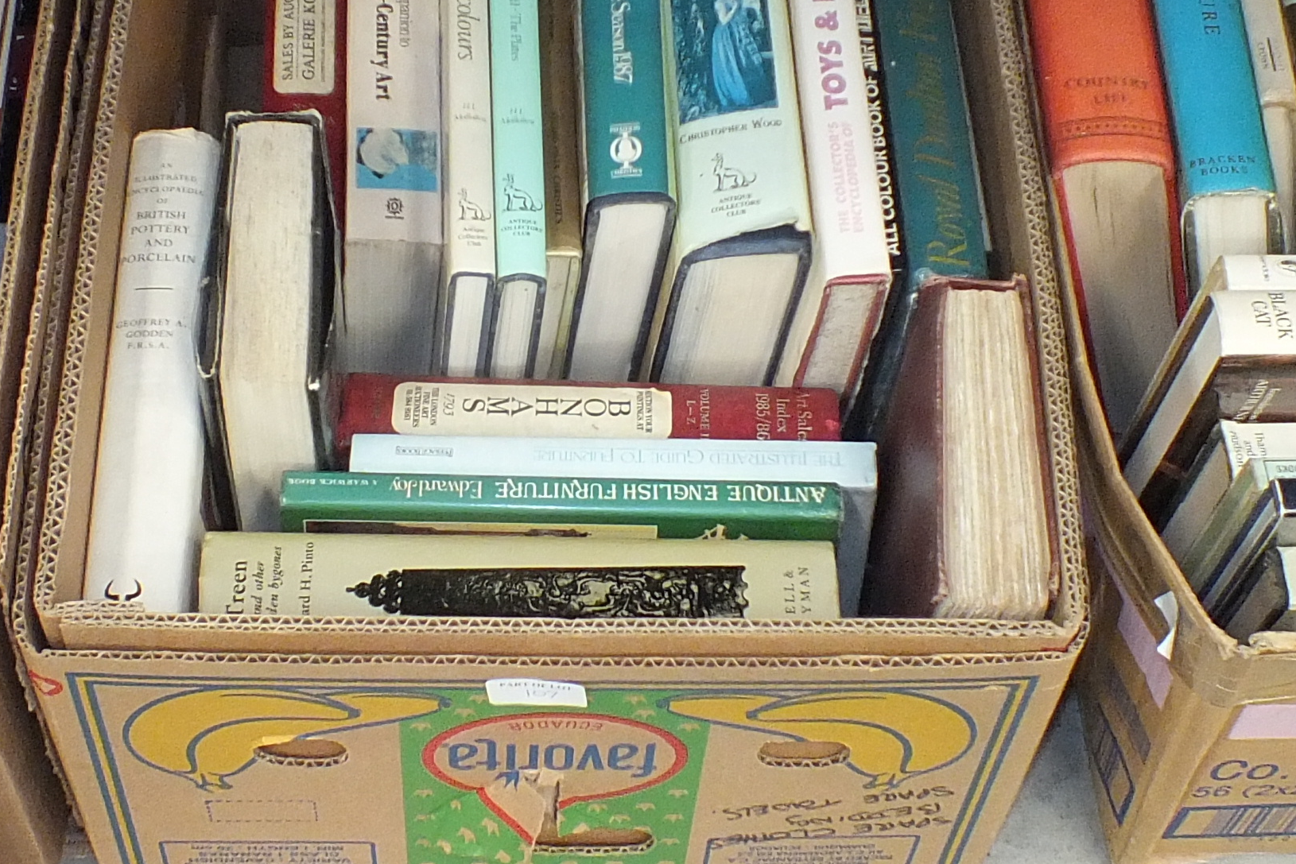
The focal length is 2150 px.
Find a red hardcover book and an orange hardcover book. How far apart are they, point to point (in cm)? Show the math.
Red hardcover book: pixel (580, 412), depth ≈ 82.3 cm
Orange hardcover book: pixel (1089, 15), depth ≈ 86.2 cm
Difference in the image plane ≈ 25.9 cm
Depth difference = 86.2 - 82.3 = 3.9 cm
Total distance = √(difference in the image plane² + depth difference²) = √(25.9² + 3.9²) = 26.2 cm
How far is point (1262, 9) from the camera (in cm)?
86.1
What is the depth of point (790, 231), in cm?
80.3
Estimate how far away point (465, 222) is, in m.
0.824
